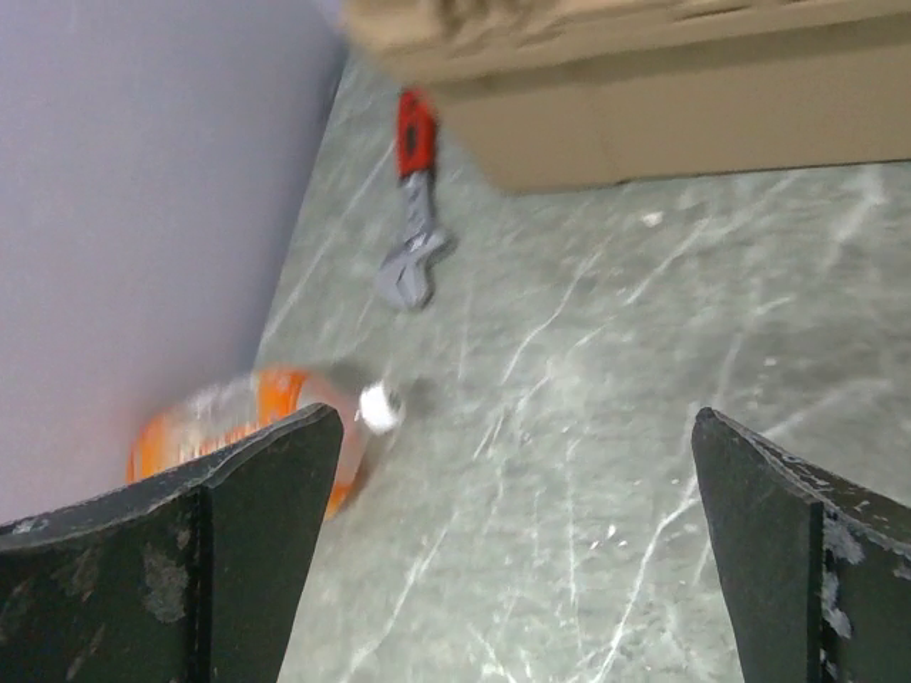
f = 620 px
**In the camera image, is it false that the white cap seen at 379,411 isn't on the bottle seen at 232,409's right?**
Yes.

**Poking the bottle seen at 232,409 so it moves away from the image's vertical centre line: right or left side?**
Right.

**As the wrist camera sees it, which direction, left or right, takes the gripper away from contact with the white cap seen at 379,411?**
Right.

